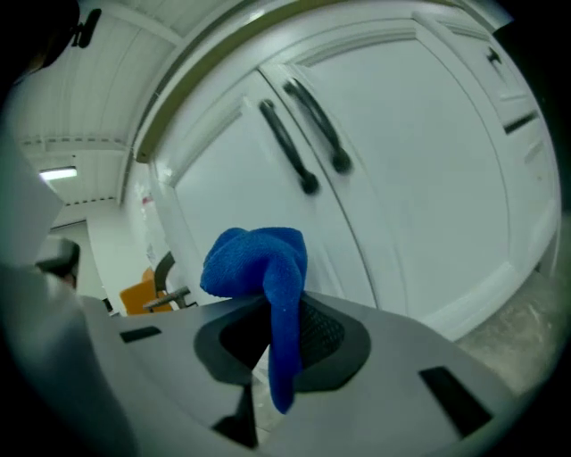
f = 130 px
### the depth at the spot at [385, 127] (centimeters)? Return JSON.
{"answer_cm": 10.0}

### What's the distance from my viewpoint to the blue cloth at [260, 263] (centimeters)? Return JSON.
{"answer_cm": 8.5}

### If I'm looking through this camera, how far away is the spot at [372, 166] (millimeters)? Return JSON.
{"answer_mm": 114}

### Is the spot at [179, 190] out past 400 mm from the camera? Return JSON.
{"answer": false}

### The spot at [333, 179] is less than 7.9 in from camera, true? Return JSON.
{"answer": true}

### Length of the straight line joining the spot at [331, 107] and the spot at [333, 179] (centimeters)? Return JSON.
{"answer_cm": 8.1}

